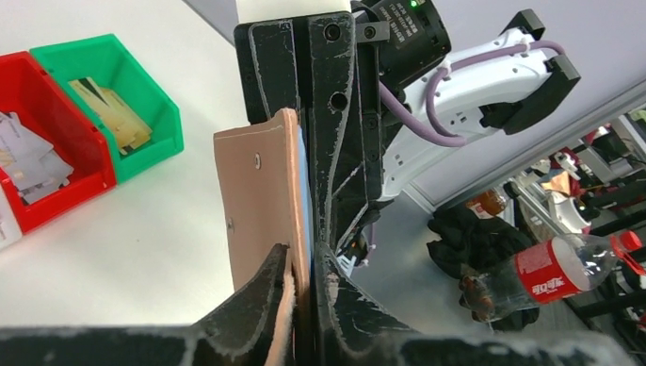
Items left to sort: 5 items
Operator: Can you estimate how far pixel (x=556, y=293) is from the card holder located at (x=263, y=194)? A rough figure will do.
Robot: As the crow flies, the card holder located at (x=263, y=194) to pixel (x=556, y=293) is 75cm.
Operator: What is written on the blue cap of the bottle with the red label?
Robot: The cap is red, not blue.
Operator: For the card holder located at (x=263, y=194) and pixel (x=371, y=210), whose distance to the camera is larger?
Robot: Comparing pixel (x=371, y=210) and the card holder located at (x=263, y=194), the more distant object is pixel (x=371, y=210).
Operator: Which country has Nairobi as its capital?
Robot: Nairobi is the capital of Kenya.
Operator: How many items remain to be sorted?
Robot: There are 5 items left to sort.
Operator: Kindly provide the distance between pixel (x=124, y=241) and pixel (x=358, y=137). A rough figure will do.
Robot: Going straight from pixel (x=124, y=241) to pixel (x=358, y=137) covers 40cm.
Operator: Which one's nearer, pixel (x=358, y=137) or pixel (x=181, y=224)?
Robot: In the depth comparison of pixel (x=358, y=137) and pixel (x=181, y=224), the closer one is pixel (x=358, y=137).
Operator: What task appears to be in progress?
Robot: Handling a tan, leather-like item with a gripper.
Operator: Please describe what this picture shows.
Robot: A black gripper holds a tan, leather-like item with a stitched edge above a white surface, with red and green bins holding papers or cards to the left and a white robot arm and a red-capped bottle to the right.
